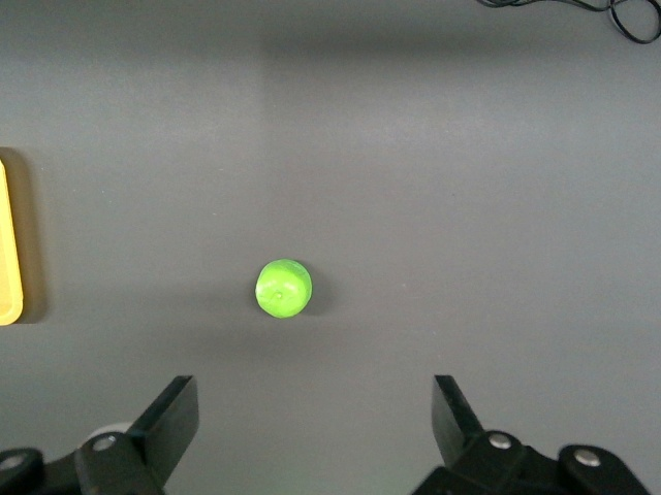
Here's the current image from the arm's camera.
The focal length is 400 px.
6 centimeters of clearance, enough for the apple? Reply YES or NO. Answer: NO
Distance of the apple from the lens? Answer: About 52.4 centimeters
